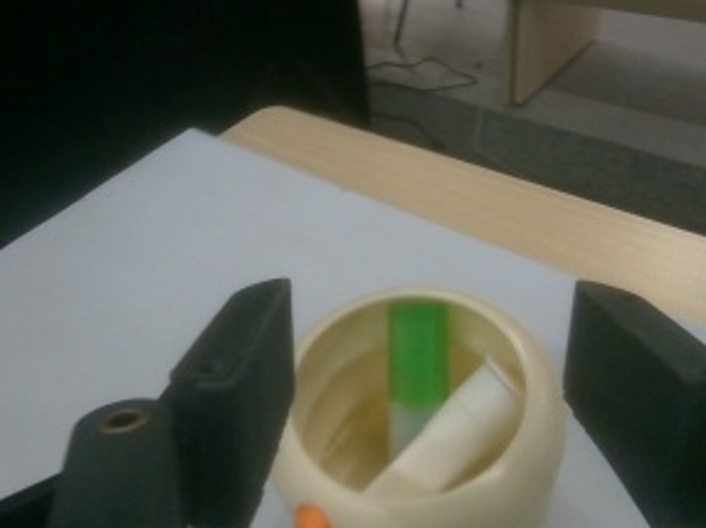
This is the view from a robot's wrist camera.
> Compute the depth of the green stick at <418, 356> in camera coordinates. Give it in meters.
Close to 0.203 m.
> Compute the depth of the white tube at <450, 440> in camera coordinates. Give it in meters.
Close to 0.184 m.
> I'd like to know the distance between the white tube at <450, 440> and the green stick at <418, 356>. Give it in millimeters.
~34 mm
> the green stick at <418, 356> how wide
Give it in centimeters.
Around 2.2 cm, I'd say.
